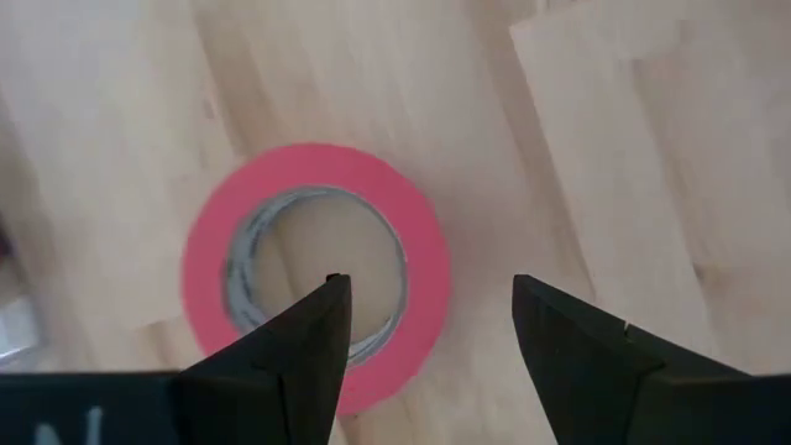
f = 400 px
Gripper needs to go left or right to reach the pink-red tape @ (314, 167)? left
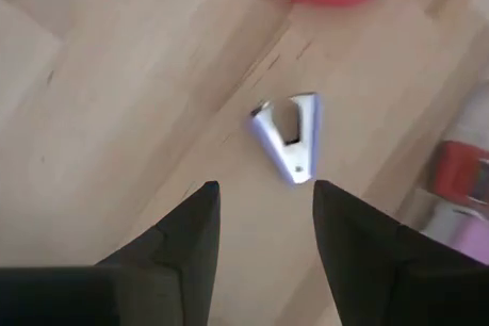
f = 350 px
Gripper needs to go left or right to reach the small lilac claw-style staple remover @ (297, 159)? right
